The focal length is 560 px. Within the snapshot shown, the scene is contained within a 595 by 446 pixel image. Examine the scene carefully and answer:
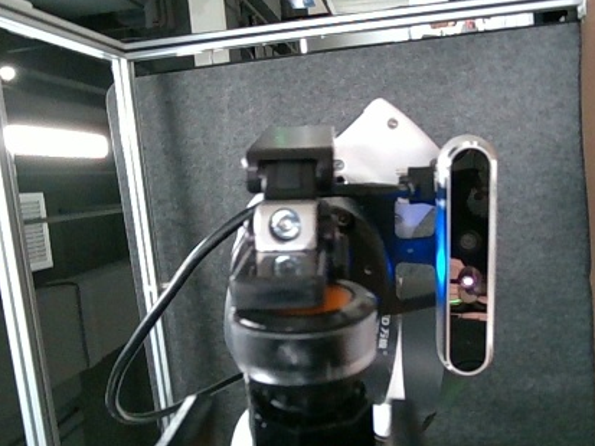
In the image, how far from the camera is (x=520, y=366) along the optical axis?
1462mm

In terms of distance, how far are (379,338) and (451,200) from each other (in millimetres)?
92

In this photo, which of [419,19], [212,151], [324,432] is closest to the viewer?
[324,432]

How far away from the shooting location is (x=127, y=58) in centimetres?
154.9

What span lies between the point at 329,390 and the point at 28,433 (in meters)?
1.021

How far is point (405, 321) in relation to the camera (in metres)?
0.325

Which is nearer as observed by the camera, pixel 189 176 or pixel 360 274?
pixel 360 274

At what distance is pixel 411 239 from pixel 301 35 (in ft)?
4.039

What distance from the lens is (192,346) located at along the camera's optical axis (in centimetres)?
165.2

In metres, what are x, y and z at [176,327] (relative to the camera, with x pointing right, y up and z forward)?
(-0.351, -0.306, 1.662)

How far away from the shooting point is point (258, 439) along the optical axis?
23.7 centimetres

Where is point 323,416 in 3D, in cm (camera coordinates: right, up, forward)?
(1.1, -7.8, 22.5)

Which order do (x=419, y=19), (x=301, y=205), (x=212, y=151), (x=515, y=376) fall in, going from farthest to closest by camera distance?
(x=212, y=151), (x=515, y=376), (x=419, y=19), (x=301, y=205)

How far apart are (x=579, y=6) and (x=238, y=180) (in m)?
0.987

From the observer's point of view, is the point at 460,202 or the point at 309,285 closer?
the point at 309,285

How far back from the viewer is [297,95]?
5.080 feet

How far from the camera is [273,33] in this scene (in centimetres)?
144.8

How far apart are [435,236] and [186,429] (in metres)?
0.189

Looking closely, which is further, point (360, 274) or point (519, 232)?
point (519, 232)

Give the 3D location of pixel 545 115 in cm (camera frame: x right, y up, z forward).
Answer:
(63.1, 27.4, 137.3)

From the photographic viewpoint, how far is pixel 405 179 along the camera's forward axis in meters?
0.306

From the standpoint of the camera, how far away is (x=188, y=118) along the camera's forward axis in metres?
1.623

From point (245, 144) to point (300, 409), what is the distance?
1.407m
